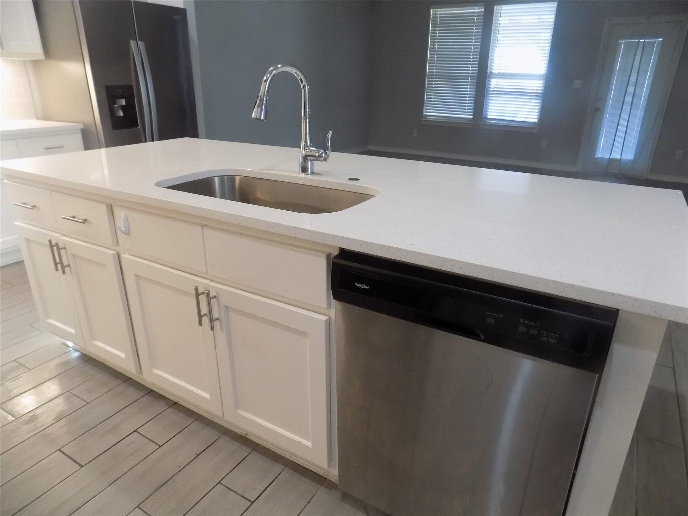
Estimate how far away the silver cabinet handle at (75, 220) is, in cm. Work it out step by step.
Endpoints: (61, 216), (87, 222)
True size: about 9.8 cm
Apparent size = sqrt((87 - 61)^2 + (222 - 216)^2) = 27 px
Focal length: about 460 px
Distance from the camera = focal length * true size / apparent size = 460 * 9.8 / 27 = 167.0 cm
